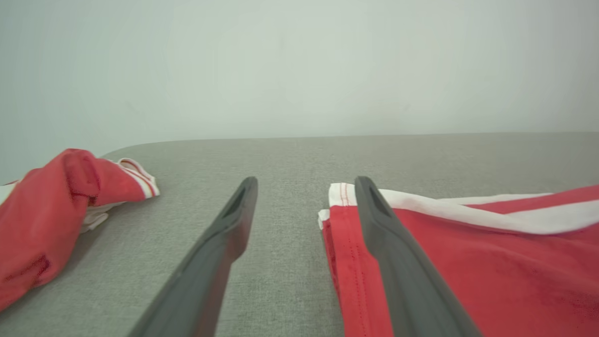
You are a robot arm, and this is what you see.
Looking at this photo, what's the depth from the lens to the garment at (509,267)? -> approximately 16.7 cm
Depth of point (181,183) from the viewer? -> approximately 31.2 cm
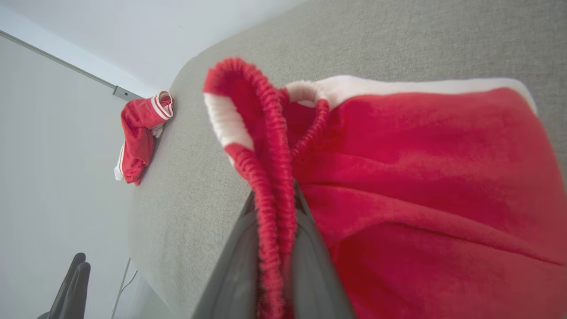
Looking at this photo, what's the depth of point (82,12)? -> approximately 59.3 cm
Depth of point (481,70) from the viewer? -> approximately 13.4 cm
